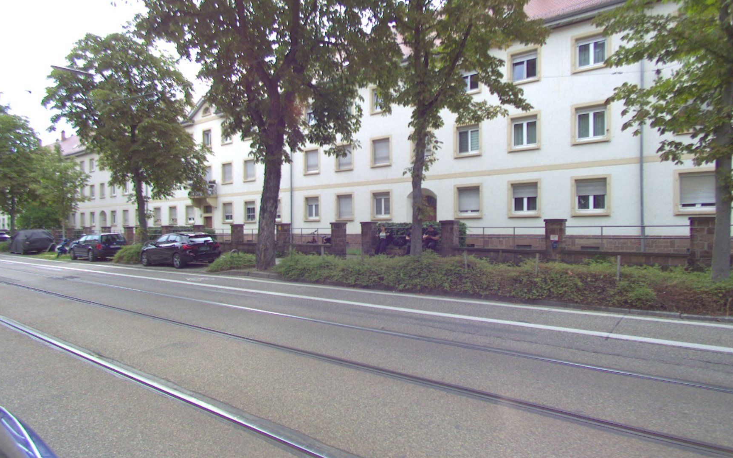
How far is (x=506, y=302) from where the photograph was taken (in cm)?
884

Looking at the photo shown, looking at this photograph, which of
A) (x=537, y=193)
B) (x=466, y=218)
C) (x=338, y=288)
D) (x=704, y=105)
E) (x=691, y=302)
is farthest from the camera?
(x=466, y=218)

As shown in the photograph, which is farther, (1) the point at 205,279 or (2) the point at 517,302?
(1) the point at 205,279

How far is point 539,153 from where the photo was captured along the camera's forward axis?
19.1 meters

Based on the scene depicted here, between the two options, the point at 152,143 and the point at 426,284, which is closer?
the point at 426,284

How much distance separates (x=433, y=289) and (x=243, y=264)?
8.60 m

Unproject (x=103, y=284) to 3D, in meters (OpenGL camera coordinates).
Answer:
(-7.48, -1.52, -12.00)

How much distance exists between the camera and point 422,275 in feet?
34.7

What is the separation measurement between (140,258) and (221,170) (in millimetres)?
15552

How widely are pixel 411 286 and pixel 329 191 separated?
16.9 metres

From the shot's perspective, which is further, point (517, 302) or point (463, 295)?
point (463, 295)

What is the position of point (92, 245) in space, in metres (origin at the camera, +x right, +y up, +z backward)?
(-14.21, -0.85, -21.91)

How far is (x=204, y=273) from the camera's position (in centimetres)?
1551

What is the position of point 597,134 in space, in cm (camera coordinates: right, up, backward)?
(988, 392, -1815)

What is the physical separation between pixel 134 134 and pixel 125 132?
1.86ft

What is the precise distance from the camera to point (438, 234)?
1553cm

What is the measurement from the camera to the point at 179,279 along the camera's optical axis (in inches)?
521

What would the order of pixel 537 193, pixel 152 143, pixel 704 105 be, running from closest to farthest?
1. pixel 704 105
2. pixel 537 193
3. pixel 152 143

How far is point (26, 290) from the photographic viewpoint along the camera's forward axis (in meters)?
10.8

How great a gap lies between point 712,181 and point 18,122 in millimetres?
44294

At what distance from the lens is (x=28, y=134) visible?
34.3m

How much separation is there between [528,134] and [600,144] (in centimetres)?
317

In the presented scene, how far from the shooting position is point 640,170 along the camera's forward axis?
16.9 metres
